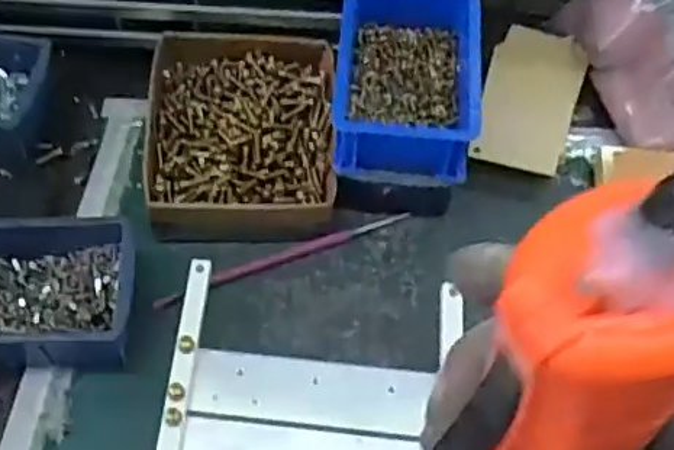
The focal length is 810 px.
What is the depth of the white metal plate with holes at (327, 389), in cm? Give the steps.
Edge pixels: (194, 376), (426, 404)
Real size across the view ≈ 14.0 cm
Size in pixels = sqrt((426 - 194)^2 + (404 - 376)^2) = 234 px
Depth = focal length * real size / size in pixels = 810 * 14.0 / 234 = 48.5 cm
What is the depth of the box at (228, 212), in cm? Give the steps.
Edge pixels: (239, 34), (239, 239)
Real size across the view ≈ 16.2 cm
Size in pixels = 239 - 34 = 205 px
Depth = focal length * real size / size in pixels = 810 * 16.2 / 205 = 64.0 cm
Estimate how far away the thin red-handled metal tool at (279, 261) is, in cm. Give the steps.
Edge pixels: (153, 303), (404, 213)
Real size across the view ≈ 19.5 cm
Size in pixels = sqrt((404 - 153)^2 + (303 - 213)^2) = 267 px
Depth = focal length * real size / size in pixels = 810 * 19.5 / 267 = 59.2 cm
